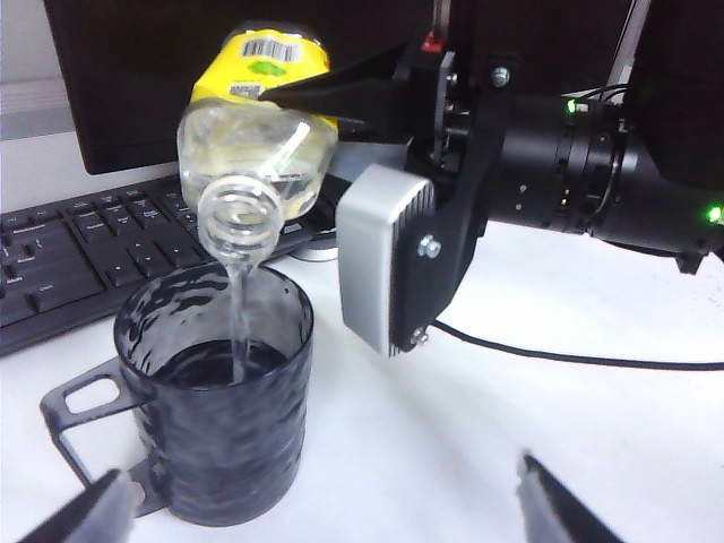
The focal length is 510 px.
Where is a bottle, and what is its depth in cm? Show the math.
Position in the image: (255, 157)
Edge pixels: (183, 117), (325, 169)
Apparent size = √((325 - 183)² + (169 - 117)²) = 151 px
Physical size ≈ 6.0 cm
Distance from the camera = focal length × physical size / apparent size = 510 × 6.0 / 151 = 20.3 cm
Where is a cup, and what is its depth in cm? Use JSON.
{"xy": [222, 440], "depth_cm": 19.6}
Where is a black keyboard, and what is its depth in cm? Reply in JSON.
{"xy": [76, 255], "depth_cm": 33.8}
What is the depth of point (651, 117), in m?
0.188
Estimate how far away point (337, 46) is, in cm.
36.4
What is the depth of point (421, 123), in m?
0.198
